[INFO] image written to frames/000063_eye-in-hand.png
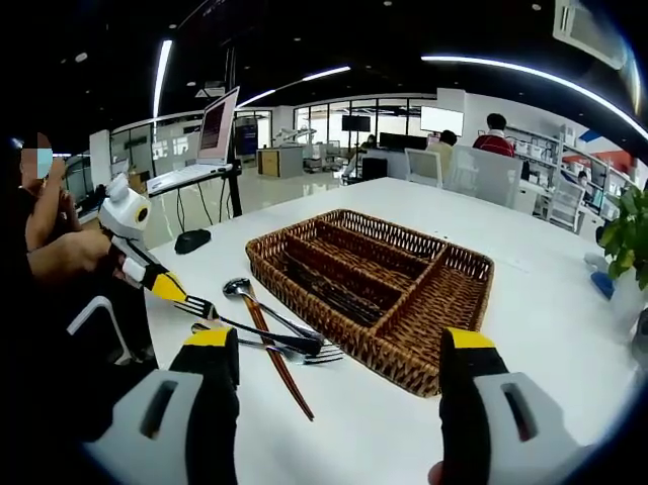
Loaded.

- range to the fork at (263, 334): 0.224 meters
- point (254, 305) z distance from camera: 0.276 meters
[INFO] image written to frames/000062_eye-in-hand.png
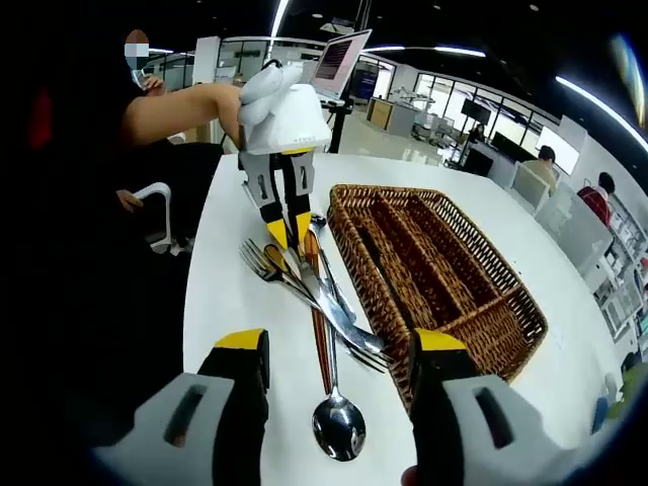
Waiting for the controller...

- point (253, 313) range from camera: 0.206 meters
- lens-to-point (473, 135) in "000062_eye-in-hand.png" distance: 3.128 meters
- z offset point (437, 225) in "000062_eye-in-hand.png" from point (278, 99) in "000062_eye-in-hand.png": 0.199 meters
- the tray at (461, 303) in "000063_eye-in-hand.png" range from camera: 0.269 meters
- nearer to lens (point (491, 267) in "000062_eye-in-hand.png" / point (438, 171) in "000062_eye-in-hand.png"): point (491, 267) in "000062_eye-in-hand.png"
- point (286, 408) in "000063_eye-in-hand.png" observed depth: 0.151 meters
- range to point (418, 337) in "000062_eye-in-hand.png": 0.095 meters
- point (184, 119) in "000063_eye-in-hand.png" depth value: 3.744 meters
